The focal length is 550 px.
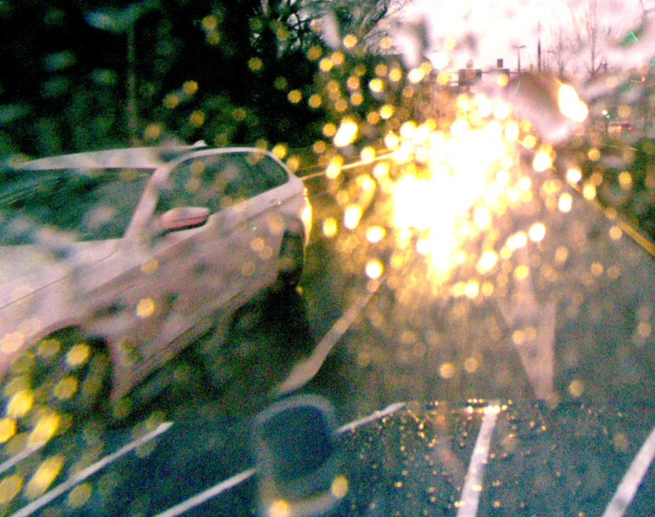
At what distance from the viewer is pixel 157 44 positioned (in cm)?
1600

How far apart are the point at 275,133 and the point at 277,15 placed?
911cm

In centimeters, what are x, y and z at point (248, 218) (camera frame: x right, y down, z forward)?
(-64, -37, 528)

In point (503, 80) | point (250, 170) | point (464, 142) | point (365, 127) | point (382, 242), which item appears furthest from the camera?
point (503, 80)

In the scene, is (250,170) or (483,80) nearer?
(250,170)

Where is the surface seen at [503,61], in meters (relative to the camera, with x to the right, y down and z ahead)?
(16.62, -18.65, 49.39)

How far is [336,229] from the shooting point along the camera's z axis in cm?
740

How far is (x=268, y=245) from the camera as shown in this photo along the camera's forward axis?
209 inches

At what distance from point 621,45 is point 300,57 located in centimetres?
1438

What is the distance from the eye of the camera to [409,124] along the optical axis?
5814 cm

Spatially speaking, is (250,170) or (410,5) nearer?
(250,170)

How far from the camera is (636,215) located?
8082 millimetres

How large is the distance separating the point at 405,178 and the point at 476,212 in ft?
28.9

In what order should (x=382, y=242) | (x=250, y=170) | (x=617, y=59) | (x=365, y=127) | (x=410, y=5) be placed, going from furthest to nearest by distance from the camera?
1. (x=365, y=127)
2. (x=410, y=5)
3. (x=617, y=59)
4. (x=382, y=242)
5. (x=250, y=170)

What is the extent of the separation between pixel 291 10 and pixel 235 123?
9.80 m

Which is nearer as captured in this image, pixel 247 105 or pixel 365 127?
pixel 247 105

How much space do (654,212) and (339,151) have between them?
1806 cm

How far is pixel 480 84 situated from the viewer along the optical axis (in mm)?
50634

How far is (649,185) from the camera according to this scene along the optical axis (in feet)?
37.3

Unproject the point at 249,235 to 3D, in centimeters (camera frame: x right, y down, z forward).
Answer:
(-61, -21, 510)

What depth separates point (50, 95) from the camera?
12.3m

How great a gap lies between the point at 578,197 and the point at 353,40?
22.0 m

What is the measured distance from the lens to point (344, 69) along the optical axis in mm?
29166
